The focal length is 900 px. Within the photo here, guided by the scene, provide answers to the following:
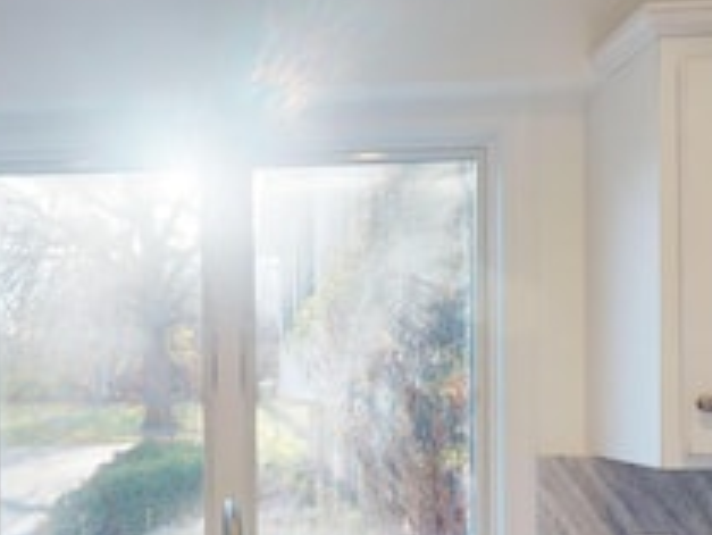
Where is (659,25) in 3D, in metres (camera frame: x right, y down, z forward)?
(0.48, -0.39, 1.73)

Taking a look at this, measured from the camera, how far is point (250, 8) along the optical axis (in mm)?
1914

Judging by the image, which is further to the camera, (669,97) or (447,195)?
(447,195)

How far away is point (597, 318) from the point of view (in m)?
1.95

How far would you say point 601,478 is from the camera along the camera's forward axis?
1948mm

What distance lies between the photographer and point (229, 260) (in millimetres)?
1972

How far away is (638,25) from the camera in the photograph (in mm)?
1759

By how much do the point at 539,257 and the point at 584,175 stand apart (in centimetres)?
19

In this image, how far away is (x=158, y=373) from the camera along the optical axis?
1943 mm

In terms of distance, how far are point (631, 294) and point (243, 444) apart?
0.81 meters

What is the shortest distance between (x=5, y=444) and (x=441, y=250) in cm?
105

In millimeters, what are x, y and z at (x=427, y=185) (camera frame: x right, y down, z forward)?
(132, -165, 2071)

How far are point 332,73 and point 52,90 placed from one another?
57 cm

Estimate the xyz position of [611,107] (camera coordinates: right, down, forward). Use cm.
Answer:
(46, -29, 192)

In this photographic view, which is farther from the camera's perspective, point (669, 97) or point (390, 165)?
point (390, 165)

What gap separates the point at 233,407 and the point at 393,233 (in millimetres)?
512

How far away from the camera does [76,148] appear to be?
195 cm

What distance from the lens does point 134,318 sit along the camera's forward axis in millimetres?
1951

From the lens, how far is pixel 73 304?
6.35 ft

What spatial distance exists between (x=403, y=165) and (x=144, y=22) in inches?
24.7
